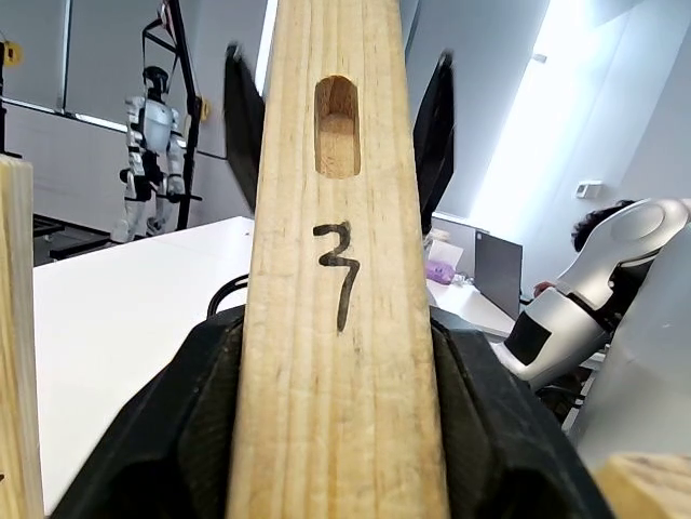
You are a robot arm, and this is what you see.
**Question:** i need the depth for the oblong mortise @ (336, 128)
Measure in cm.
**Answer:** 11.3 cm

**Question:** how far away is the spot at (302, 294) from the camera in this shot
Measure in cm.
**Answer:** 8.3 cm

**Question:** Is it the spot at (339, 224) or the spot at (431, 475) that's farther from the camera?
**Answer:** The spot at (339, 224)

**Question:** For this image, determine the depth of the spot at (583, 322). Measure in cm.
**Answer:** 35.2 cm

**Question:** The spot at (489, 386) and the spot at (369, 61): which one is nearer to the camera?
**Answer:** The spot at (489, 386)

